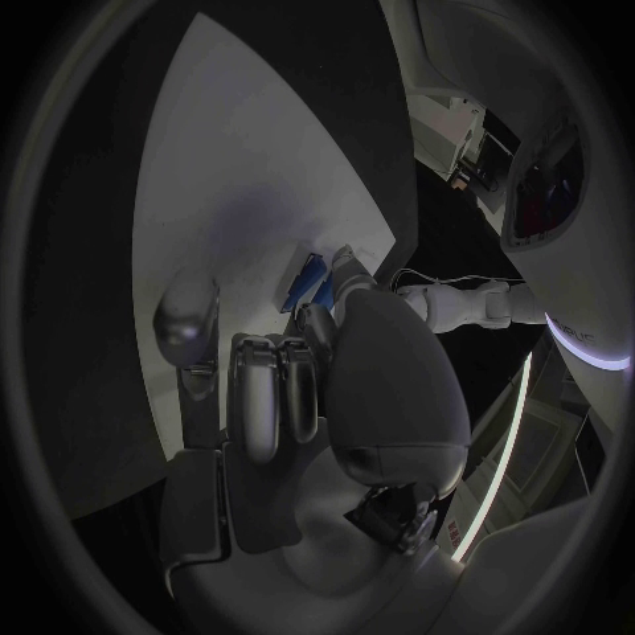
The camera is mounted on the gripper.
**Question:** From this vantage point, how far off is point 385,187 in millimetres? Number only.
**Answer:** 184

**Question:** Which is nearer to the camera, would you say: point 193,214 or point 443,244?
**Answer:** point 193,214

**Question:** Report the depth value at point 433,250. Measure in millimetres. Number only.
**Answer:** 996

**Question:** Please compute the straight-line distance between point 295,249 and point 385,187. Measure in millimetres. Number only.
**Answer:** 136

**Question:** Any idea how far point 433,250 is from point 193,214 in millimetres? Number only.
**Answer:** 1303

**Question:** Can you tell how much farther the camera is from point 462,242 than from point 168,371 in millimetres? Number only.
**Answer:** 737

